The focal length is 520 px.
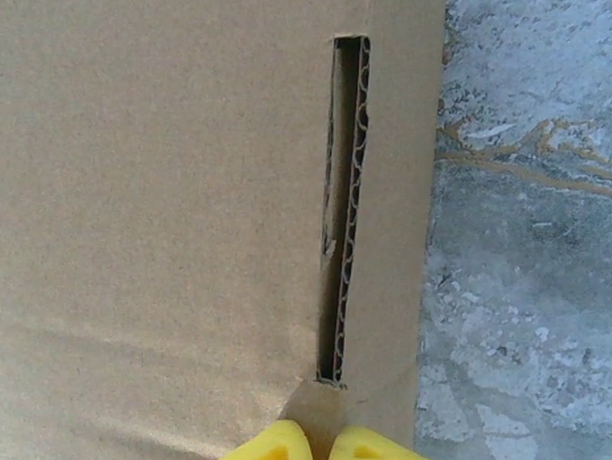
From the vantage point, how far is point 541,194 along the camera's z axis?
123 mm

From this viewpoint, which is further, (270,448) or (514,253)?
(514,253)

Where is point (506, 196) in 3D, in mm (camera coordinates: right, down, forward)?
(49, -8, 127)

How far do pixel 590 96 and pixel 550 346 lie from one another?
59 mm

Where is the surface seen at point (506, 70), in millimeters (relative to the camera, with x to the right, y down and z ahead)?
(49, -39, 128)

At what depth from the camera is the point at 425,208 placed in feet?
0.430

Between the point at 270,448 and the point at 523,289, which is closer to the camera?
the point at 270,448

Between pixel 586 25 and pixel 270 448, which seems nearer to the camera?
pixel 270 448

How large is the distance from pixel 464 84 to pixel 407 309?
5.9cm

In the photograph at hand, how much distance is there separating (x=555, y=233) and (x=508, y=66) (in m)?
0.042

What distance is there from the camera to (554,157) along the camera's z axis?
0.401ft

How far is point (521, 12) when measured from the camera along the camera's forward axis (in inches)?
5.00

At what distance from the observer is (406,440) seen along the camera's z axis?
0.127 meters

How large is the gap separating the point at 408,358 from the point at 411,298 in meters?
0.015

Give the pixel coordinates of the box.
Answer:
[113, 141]

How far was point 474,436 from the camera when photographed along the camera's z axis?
12.7 cm

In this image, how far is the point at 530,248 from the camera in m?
0.124

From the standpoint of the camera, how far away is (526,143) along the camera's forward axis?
0.411 ft
